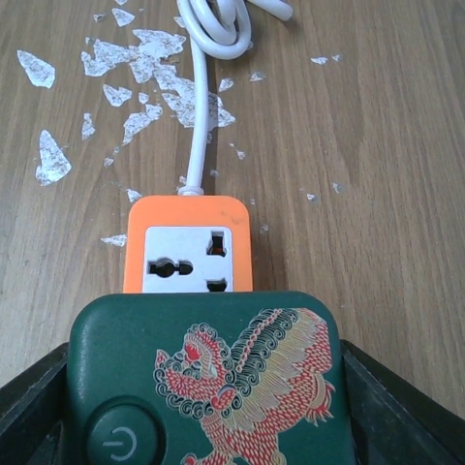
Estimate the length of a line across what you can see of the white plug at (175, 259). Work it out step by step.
Physical span: about 3.4 cm
Edge pixels: (144, 259), (232, 259)
Apparent span = 232 - 144 = 88 px
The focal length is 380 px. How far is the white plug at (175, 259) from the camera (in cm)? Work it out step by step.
Distance from the camera = focal length * physical span / apparent span = 380 * 3.4 / 88 = 14.7 cm
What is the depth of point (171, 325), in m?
0.077
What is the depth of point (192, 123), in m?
0.207
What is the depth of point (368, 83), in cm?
21.5
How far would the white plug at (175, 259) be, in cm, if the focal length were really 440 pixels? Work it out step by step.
Distance from the camera = focal length * physical span / apparent span = 440 * 3.4 / 88 = 17.0 cm
